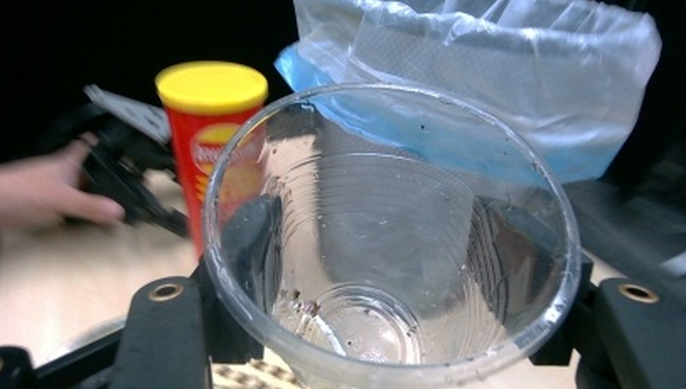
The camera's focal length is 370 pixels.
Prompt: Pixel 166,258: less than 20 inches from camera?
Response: yes

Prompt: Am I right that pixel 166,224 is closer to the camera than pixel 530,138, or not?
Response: no

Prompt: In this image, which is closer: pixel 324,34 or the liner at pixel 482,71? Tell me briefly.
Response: The liner at pixel 482,71, by the look of it.

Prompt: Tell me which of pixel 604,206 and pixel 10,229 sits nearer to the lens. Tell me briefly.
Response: The nearer one is pixel 10,229.

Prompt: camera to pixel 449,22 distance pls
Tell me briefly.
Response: About 7 inches from the camera.

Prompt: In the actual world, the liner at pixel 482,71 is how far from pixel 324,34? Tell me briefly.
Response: 4 inches or so.

